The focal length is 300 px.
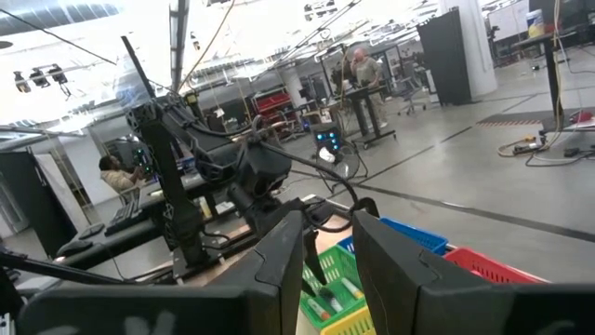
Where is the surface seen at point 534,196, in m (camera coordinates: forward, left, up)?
(2.088, -1.653, -0.196)

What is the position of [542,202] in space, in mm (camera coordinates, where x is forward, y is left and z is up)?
(1998, -1639, -225)

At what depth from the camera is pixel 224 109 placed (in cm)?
476.9

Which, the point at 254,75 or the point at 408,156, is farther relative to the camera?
the point at 254,75

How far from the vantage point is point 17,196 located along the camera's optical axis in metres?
3.197

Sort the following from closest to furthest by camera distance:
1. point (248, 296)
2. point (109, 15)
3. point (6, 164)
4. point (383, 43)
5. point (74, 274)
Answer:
point (248, 296)
point (74, 274)
point (109, 15)
point (6, 164)
point (383, 43)

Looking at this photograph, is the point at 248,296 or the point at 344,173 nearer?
the point at 248,296

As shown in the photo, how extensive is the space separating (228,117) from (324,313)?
181.86 inches

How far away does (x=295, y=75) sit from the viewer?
5.011 meters

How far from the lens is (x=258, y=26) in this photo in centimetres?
464.1

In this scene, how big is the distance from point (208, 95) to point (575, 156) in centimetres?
440.9

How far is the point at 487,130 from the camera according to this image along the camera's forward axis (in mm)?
3694

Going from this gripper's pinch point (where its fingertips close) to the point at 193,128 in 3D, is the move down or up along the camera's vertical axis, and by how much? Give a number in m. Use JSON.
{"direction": "up", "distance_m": 0.088}

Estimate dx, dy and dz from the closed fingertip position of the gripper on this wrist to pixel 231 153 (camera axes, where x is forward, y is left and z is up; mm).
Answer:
(371, 118, 44)

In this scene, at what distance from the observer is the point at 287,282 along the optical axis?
0.226ft

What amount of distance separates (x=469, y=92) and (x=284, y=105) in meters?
3.003

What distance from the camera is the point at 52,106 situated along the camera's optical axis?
3.903 meters

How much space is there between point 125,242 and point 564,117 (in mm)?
3932

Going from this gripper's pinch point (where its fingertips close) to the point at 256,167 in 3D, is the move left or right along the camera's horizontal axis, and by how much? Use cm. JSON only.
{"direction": "left", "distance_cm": 6.6}

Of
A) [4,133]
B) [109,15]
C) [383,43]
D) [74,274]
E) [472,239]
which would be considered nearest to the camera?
[74,274]

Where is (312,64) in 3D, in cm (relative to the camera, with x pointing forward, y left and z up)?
(501.9, -24.3, 173.5)

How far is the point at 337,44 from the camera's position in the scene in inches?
195.55

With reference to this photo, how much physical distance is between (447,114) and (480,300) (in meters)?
5.565

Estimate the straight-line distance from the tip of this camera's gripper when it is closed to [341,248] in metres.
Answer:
0.420

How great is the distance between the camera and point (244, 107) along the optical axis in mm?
4823

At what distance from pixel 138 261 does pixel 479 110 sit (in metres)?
5.094
